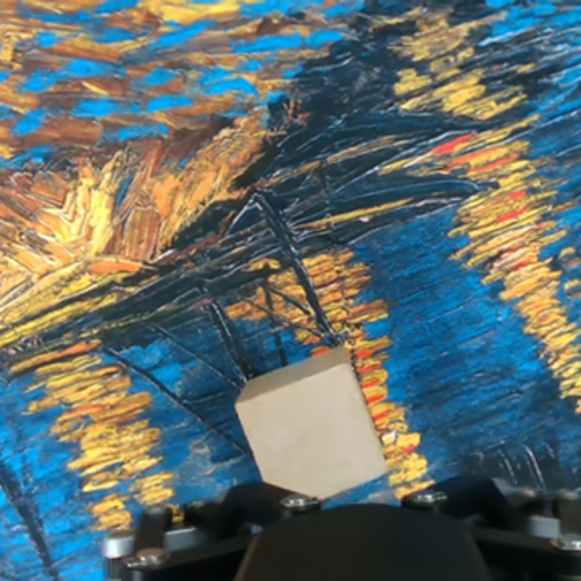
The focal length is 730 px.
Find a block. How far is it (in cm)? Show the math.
Position in the image: (312, 426)
Edges: (252, 452), (367, 409)
Size in the image = sqrt((367 - 252)^2 + (452 - 409)^2) = 123 px
True size ≈ 6.0 cm
Distance = focal length * true size / size in the image = 730 * 6.0 / 123 = 35.6 cm
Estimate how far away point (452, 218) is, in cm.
40.9
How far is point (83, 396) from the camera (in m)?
0.402
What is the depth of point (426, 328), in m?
0.414
